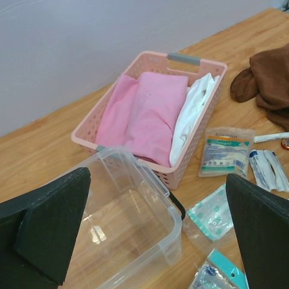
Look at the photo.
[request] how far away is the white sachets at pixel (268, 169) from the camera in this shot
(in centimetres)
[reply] 41.6 centimetres
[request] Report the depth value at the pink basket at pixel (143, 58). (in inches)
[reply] 22.1 inches
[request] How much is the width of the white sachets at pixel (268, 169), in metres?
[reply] 0.054 metres
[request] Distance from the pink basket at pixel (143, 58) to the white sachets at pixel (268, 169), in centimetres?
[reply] 37.1 centimetres
